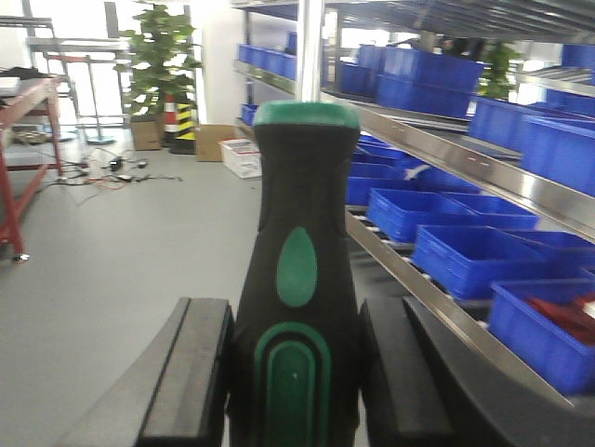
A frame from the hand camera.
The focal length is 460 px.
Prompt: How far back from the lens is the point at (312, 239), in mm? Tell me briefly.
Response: Looks like 104 millimetres.

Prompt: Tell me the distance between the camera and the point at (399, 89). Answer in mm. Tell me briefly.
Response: Estimated at 2481 millimetres.

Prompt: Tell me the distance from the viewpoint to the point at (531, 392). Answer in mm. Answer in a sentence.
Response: The camera is 77 millimetres from the point at (531, 392).

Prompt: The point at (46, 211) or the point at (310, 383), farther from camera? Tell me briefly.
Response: Probably the point at (46, 211).

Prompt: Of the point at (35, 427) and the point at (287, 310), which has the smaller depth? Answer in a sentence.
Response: That would be the point at (287, 310).

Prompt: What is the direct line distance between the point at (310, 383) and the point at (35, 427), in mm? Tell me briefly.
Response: ~1786 millimetres

